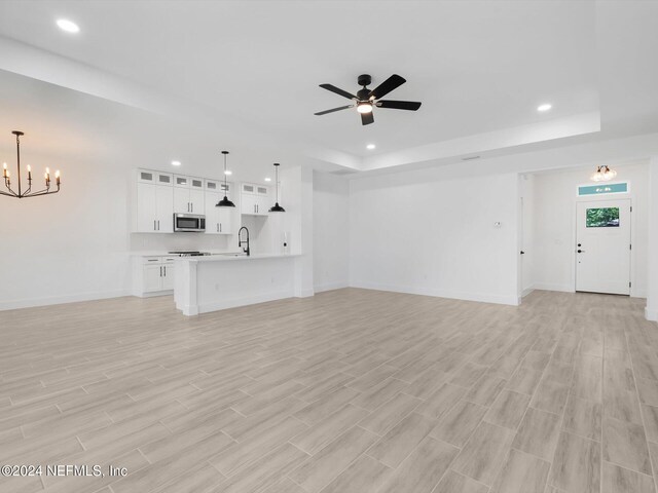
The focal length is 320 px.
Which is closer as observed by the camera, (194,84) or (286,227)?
(194,84)

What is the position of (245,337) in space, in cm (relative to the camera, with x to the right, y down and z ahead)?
(-110, 119, 415)

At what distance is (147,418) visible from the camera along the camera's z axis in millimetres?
2256

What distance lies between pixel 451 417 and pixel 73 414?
2765 mm

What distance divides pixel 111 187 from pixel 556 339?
8840 mm

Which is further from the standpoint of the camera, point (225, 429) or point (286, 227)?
point (286, 227)

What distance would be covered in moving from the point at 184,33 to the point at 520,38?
3161 millimetres

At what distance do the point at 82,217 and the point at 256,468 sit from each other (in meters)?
7.26

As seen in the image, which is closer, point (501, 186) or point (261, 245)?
point (501, 186)

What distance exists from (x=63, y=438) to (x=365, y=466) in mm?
1942

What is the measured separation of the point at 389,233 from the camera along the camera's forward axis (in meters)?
8.04

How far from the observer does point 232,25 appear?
284 cm

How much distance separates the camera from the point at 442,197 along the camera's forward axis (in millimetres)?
7133

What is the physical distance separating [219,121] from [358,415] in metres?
4.26

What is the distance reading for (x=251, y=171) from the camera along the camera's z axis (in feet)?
24.6

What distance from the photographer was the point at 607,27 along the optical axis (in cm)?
246

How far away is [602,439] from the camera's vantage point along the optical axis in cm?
204

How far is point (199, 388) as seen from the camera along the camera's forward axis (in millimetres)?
2715

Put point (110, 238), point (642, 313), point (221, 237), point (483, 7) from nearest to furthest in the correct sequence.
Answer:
point (483, 7)
point (642, 313)
point (110, 238)
point (221, 237)

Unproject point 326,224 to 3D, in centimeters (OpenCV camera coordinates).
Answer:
(-7, -57, 816)

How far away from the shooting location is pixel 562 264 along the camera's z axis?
776cm

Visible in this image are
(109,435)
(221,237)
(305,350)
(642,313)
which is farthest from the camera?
(221,237)

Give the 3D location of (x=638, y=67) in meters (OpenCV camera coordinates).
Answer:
(2.98, -1.72, 3.04)
